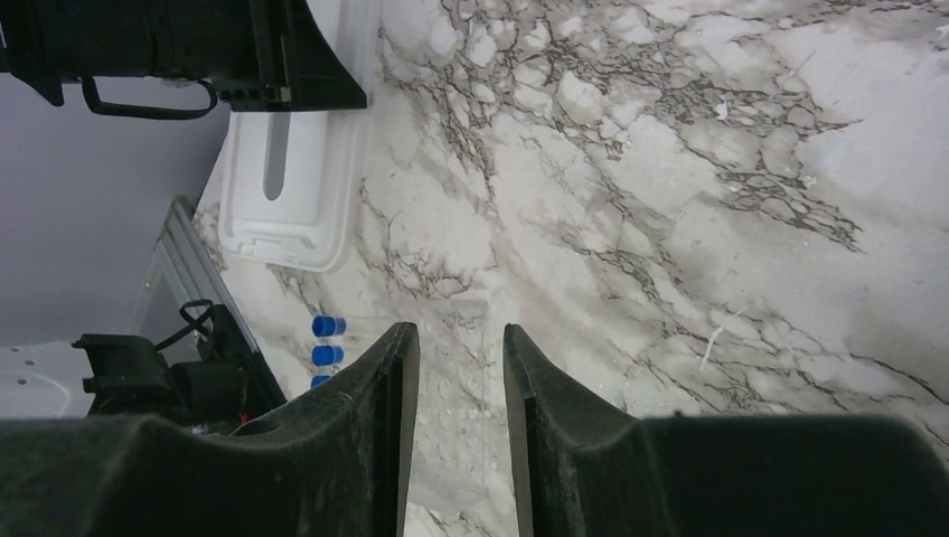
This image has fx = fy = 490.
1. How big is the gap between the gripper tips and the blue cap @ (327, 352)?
My estimate: 0.175 m.
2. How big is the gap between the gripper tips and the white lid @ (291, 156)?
My estimate: 0.373 m.
